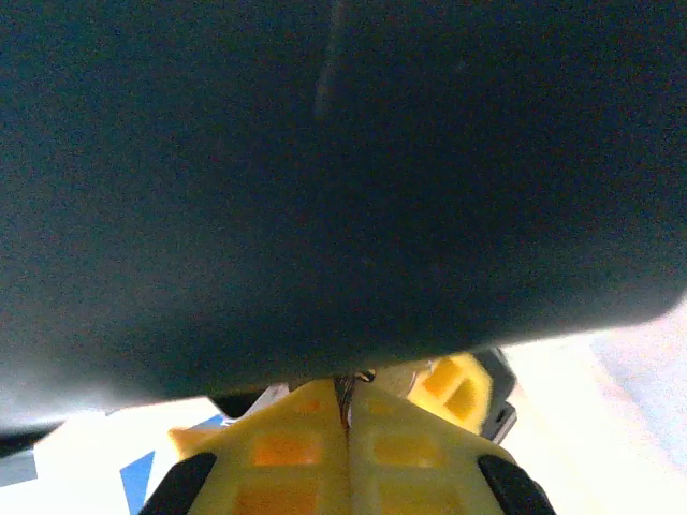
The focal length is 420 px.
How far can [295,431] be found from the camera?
72mm

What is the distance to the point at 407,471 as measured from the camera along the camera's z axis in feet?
0.199

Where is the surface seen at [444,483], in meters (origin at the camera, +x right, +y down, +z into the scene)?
(0.015, 0.032, 0.059)

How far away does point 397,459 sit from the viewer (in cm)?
7.1

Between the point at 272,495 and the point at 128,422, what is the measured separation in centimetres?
92.9

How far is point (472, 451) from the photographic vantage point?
6.5 cm

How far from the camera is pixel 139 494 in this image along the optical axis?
30.99 inches

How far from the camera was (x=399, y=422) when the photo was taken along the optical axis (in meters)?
0.075

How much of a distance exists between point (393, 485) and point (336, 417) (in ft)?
0.063

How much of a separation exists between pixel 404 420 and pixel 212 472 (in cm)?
3.4

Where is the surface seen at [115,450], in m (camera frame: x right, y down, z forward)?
(-0.445, 0.386, 0.826)

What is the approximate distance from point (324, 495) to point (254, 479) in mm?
11

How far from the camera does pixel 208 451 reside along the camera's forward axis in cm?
6.5

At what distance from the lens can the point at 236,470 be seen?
0.060 metres

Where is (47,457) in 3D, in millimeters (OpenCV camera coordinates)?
(-605, 418, 862)

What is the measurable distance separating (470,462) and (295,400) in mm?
35

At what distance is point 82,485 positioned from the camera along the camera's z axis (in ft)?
2.692

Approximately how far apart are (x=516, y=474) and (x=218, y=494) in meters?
0.042
